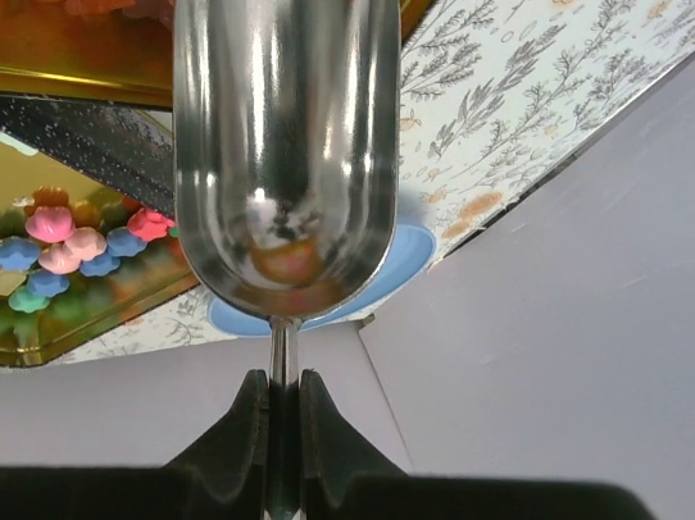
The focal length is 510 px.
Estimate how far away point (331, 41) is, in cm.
9.9
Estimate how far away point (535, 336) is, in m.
0.483
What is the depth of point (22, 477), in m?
0.033
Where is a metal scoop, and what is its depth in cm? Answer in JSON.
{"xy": [286, 40], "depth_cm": 9.9}
